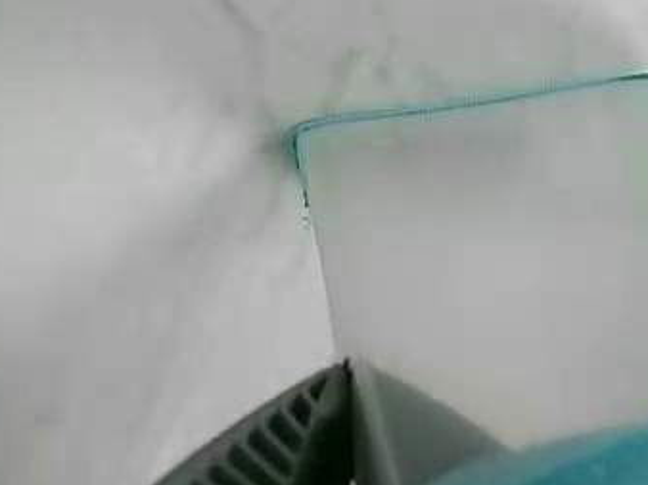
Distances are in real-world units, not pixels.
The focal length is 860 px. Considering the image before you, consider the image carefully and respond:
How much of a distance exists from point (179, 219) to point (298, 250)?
0.04m

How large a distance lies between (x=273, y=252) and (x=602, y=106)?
114 mm

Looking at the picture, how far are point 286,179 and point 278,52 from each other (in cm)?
4.0

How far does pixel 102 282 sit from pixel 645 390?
0.549 ft

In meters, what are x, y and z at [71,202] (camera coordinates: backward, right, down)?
(-0.278, -0.078, -0.013)

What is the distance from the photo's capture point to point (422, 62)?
0.27 meters

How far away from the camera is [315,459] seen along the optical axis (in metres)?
0.11

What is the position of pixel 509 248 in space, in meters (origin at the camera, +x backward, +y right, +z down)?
(-0.256, 0.055, 0.002)

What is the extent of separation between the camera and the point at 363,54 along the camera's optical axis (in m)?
0.27

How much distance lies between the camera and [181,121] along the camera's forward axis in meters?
0.27

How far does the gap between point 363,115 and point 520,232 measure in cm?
6.1

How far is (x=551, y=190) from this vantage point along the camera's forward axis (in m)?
0.26

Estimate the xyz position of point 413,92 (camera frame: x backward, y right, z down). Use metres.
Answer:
(-0.270, 0.028, -0.047)

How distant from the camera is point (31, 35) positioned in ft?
0.90

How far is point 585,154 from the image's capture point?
266mm

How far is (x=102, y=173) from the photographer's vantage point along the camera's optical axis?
0.907 ft

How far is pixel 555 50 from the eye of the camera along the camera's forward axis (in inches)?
10.50

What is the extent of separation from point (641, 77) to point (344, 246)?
0.11 meters
